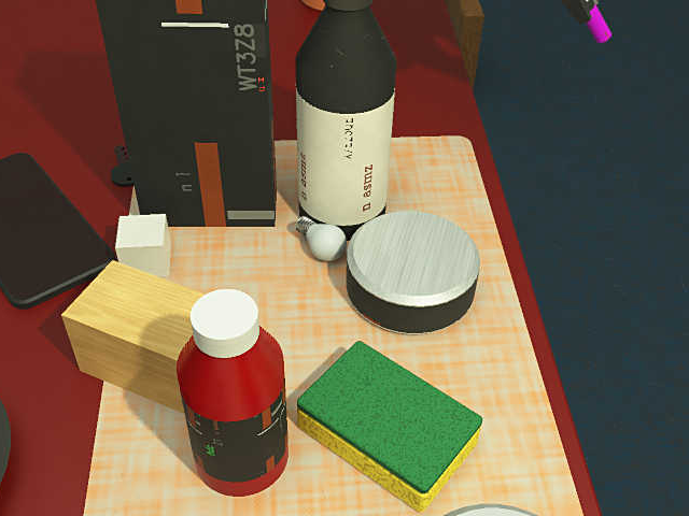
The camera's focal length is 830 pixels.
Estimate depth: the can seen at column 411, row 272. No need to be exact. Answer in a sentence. Seen from the camera, the can seen at column 411, row 272 lies at a depth of 51 cm.
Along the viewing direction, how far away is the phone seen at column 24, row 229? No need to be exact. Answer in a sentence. The depth of the phone seen at column 24, row 229 is 57 cm.
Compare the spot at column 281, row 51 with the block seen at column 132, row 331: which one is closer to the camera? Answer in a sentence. Of the spot at column 281, row 51 and the block seen at column 132, row 331, the one in front from the camera's view is the block seen at column 132, row 331.
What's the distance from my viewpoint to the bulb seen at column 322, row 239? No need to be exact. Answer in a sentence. The bulb seen at column 322, row 239 has a depth from the camera of 55 cm.
